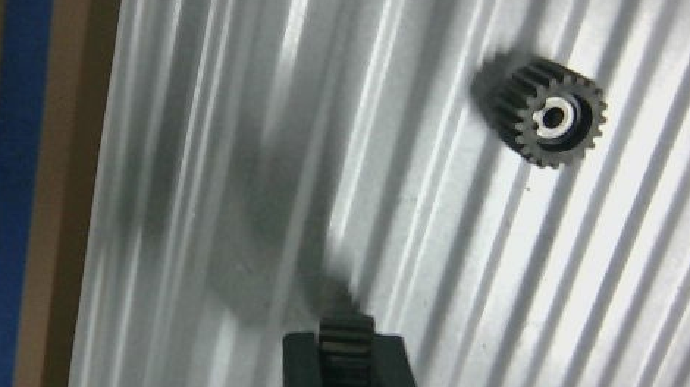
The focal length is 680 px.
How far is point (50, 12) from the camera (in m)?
0.144
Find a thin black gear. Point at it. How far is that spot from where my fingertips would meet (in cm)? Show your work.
Where the fingertips would meet: pixel (342, 377), depth ≈ 16.0 cm
Thin black gear: pixel (542, 88), depth ≈ 14.1 cm
Ahead = object depth - fingertip depth = 14.1 - 16.0 = -1.9 cm
Right of the fingertips ≈ 4.0 cm
Down from the fingertips ≈ -6.7 cm
Total distance = sqrt(ahead^2 + right^2 + down^2) = sqrt((-1.9)^2 + 4.0^2 + (-6.7)^2) = 8.0 cm
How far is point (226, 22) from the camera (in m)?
0.145
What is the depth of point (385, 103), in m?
0.153
